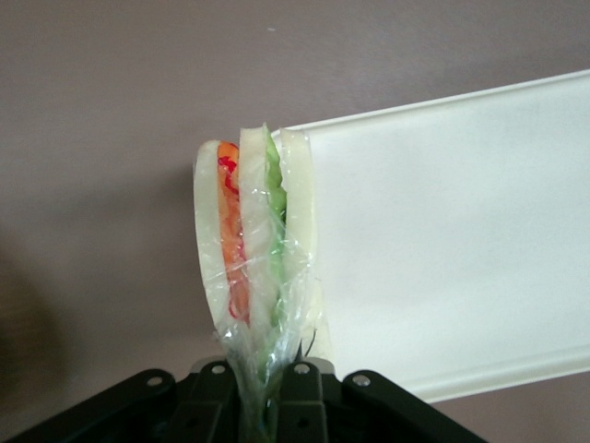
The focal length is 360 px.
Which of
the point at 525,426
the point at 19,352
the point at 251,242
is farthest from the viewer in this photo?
the point at 525,426

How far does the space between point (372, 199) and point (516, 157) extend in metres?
0.124

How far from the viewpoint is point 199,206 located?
0.513 ft

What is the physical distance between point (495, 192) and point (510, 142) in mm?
41

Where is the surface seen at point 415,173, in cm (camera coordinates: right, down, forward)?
(9.6, -4.3, 29.1)

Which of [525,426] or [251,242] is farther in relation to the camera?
[525,426]

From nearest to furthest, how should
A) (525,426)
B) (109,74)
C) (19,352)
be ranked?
(109,74) < (19,352) < (525,426)

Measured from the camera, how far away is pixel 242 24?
0.258 metres

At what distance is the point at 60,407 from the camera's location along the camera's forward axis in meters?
0.326

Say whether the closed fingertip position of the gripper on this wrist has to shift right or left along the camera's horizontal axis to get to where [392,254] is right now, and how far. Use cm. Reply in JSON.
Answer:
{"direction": "right", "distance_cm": 9.3}

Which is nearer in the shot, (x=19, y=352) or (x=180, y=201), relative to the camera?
(x=180, y=201)

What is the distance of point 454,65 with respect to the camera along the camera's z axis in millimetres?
273

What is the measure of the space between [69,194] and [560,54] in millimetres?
398

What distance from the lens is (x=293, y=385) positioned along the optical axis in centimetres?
10.8

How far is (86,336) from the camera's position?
311 millimetres

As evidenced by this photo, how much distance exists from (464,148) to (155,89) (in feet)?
0.804

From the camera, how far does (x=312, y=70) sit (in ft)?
0.879

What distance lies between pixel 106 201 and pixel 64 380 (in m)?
0.173

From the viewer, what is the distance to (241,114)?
0.273 metres

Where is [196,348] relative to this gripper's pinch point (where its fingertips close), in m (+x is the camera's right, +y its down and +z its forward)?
(-0.078, 0.057, 0.157)

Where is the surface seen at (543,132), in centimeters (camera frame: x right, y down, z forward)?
(20.0, -7.6, 28.9)

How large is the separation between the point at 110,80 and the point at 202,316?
0.200m

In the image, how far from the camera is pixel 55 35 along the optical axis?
253 mm

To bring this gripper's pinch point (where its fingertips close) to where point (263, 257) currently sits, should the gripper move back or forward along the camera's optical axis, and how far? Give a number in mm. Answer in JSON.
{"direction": "back", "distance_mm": 20}

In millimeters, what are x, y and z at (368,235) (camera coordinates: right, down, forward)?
(59, 8, 300)

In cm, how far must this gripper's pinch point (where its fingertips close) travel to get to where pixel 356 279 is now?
15.8

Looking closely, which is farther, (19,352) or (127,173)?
(19,352)
